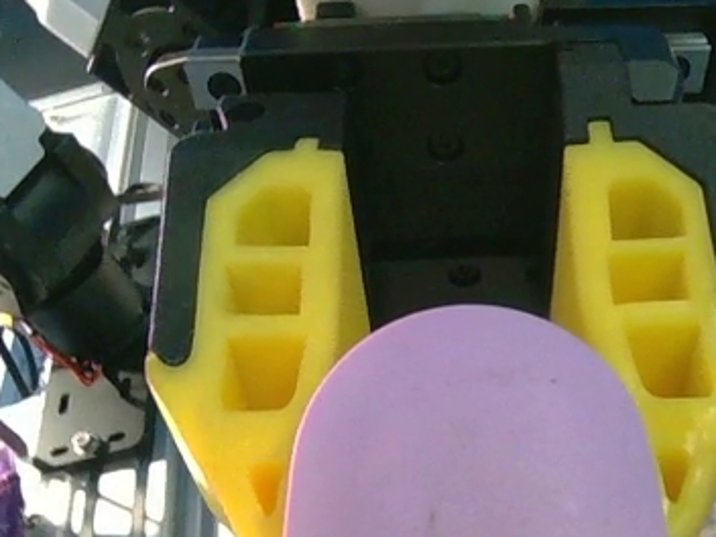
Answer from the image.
<question>Give me the range from the camera to point (x=385, y=110). (Unit: cm) Digits only.</question>
<answer>14.0</answer>
<question>What is the depth value of point (x=446, y=501), in cm? Digits only.</question>
<answer>7.5</answer>
<question>What's the z-distance of point (x=350, y=472) from the camera, in cm? Digits only.</question>
<answer>7.9</answer>
<question>Depth estimate for point (x=647, y=116), please. (Unit: cm) Digits only.</question>
<answer>11.7</answer>
<question>How distant is point (x=385, y=110) from point (x=350, y=472), in cm? Digits only.</question>
<answer>7.7</answer>
<question>Guess how far point (x=3, y=222) is from the lens. (Unit: cm) Digits only.</question>
<answer>42.4</answer>
<question>Distance, point (x=476, y=161) to point (x=141, y=458), in cm? Digits only.</question>
<answer>38.2</answer>
